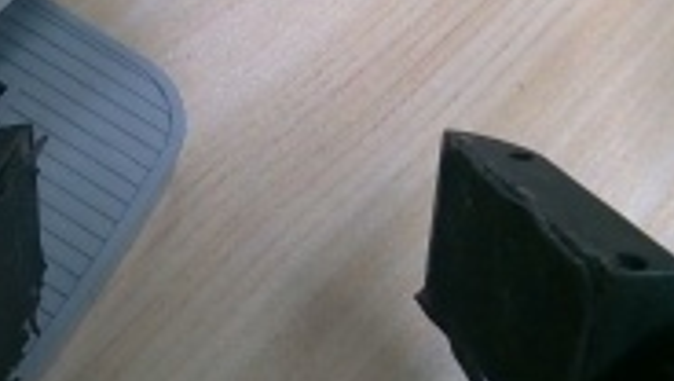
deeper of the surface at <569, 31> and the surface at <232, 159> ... the surface at <569, 31>
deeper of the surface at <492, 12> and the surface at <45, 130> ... the surface at <492, 12>
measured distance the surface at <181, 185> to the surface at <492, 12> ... 0.068 m
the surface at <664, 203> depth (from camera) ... 0.141 m
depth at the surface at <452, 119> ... 0.141 m
